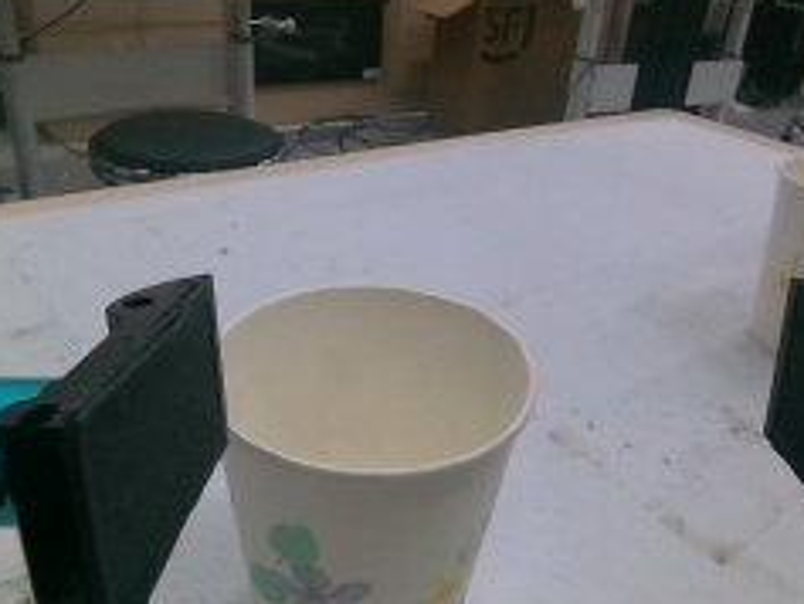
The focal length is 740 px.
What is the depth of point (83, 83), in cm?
175.7
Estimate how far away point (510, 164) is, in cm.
55.3
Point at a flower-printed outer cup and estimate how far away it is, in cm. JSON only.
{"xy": [378, 374], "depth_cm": 18.8}
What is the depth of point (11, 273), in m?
0.345
